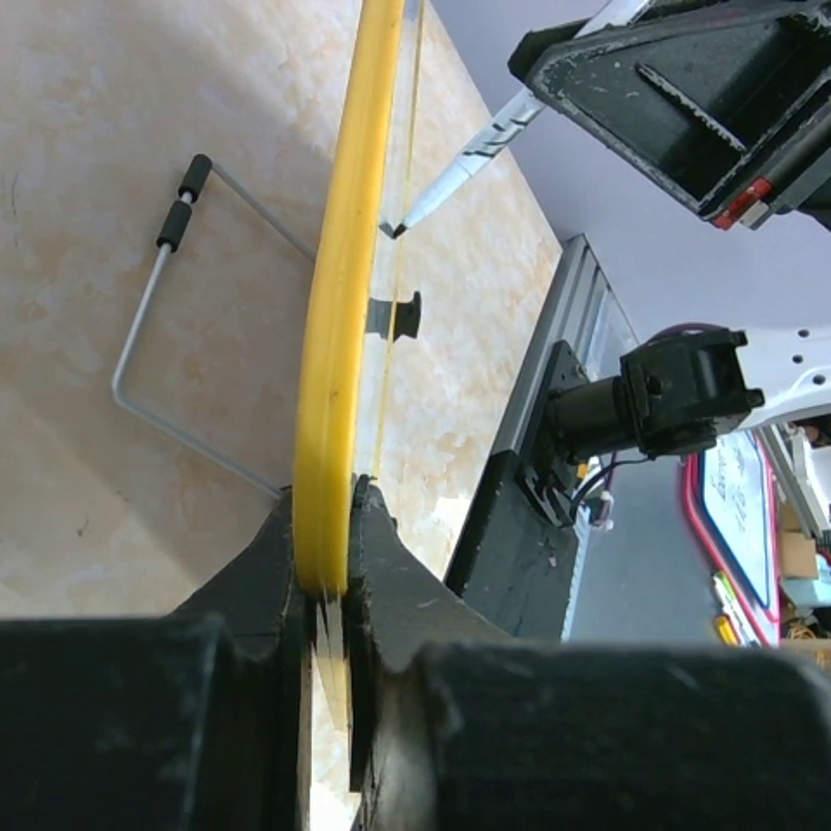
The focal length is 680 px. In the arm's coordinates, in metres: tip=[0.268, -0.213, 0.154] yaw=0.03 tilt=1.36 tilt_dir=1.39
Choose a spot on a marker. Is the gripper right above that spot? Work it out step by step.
Marker: at (520, 111)
Going straight down, the gripper lands at: (62, 576)
Gap right in the picture ≈ 0.062 m
Gap up in the picture ≈ 0.143 m
Picture right, in the arm's axes = (cos(yaw), sin(yaw)) = (cos(0.03), sin(0.03)) = (1.000, 0.030)
Picture up, in the arm's axes = (-sin(yaw), cos(yaw)) = (-0.030, 1.000)
Move = gap right · picture right + gap up · picture up = 0.062 · (1.000, 0.030) + 0.143 · (-0.030, 1.000) = (0.058, 0.145) m
New position = tip + move = (0.268, -0.213) + (0.058, 0.145) = (0.326, -0.068) m
Length of the move = √(0.058² + 0.145²) = 0.156 m
Lined up (within 0.02 m)? 0.156 ≥ 0.02, so no
